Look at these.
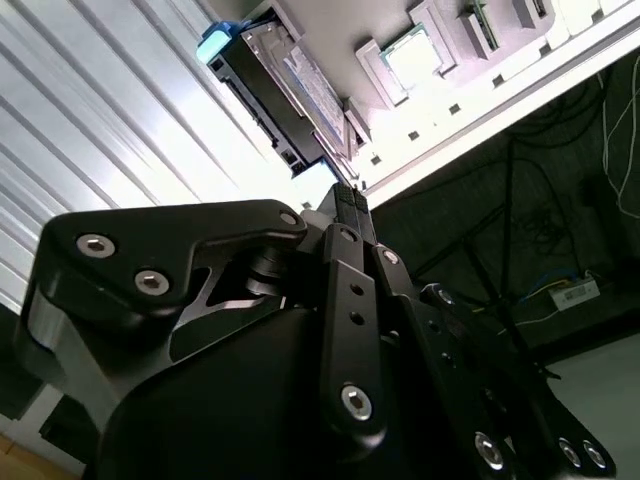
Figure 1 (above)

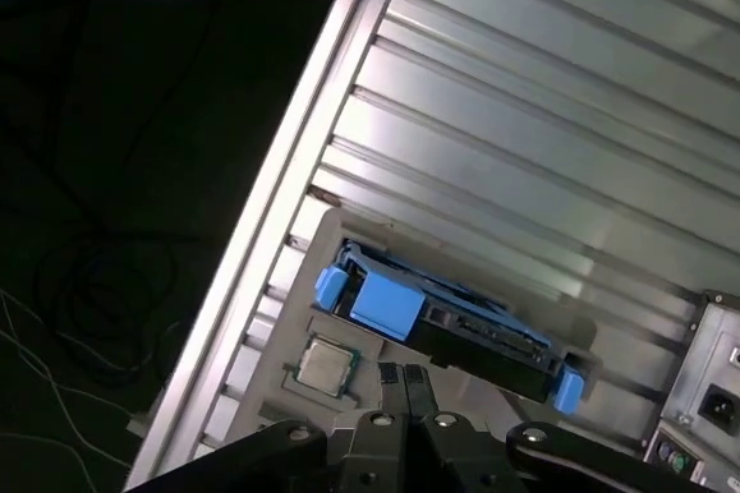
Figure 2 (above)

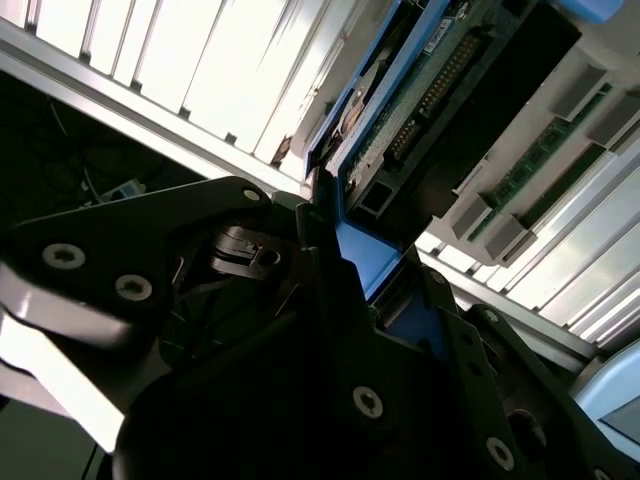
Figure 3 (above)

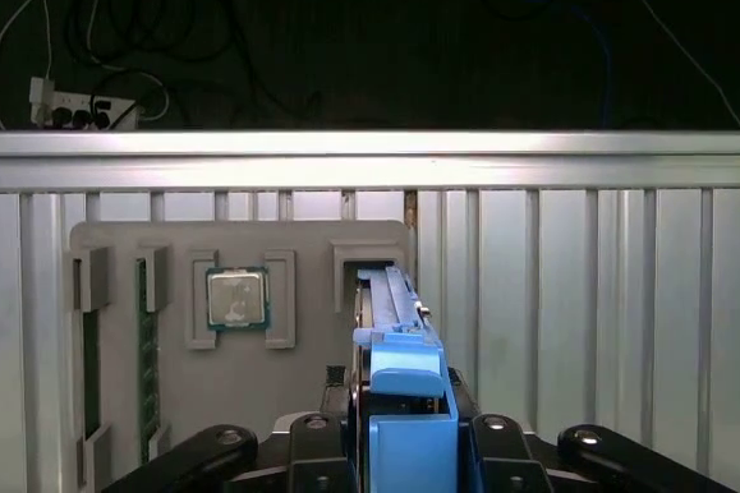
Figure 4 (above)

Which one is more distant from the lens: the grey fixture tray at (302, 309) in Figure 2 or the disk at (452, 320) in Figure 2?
the grey fixture tray
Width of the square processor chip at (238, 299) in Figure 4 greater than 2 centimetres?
yes
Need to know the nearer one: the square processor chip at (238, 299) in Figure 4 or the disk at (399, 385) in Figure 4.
the disk
